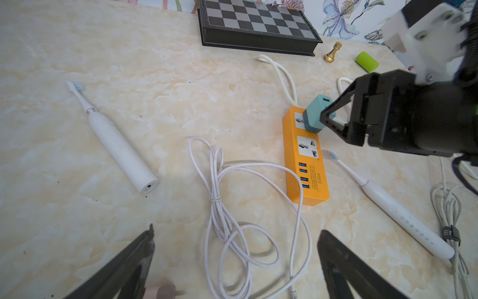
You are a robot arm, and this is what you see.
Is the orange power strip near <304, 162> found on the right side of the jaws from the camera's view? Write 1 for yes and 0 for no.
1
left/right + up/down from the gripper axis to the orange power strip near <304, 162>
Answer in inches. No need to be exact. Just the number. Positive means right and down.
4, 2
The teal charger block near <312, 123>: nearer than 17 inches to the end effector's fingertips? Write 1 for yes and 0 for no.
1
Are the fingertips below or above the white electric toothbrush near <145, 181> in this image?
below
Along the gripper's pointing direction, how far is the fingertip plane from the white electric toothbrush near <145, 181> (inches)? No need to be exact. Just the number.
4
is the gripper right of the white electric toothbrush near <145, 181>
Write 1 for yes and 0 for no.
1
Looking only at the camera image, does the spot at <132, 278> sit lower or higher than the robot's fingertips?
lower
